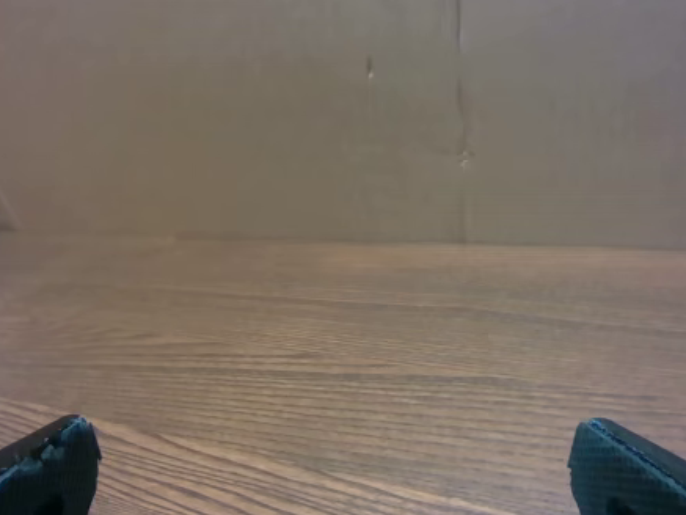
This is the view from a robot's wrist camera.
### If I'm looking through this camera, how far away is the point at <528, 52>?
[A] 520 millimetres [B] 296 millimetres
[A] 520 millimetres

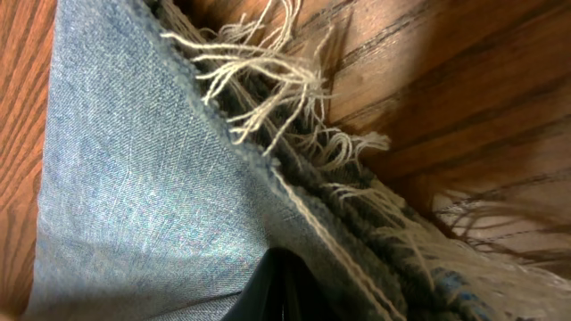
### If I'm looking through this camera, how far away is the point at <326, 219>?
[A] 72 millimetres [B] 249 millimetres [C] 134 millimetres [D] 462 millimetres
[A] 72 millimetres

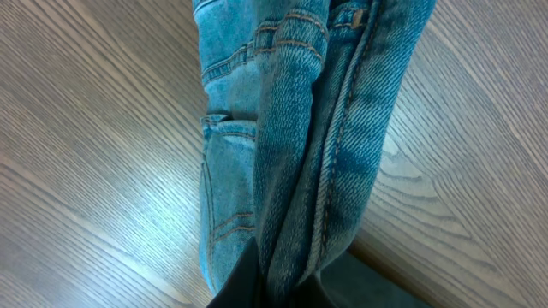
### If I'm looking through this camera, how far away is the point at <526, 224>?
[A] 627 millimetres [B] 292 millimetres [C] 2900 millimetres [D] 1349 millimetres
[B] 292 millimetres

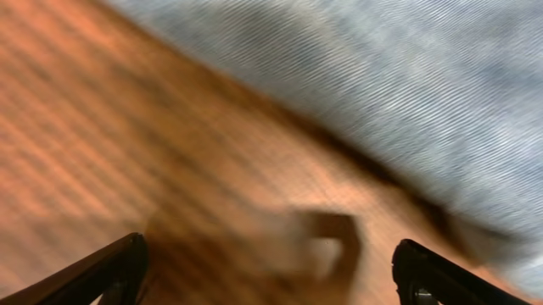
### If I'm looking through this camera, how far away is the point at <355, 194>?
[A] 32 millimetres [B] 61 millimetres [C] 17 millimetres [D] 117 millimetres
[D] 117 millimetres

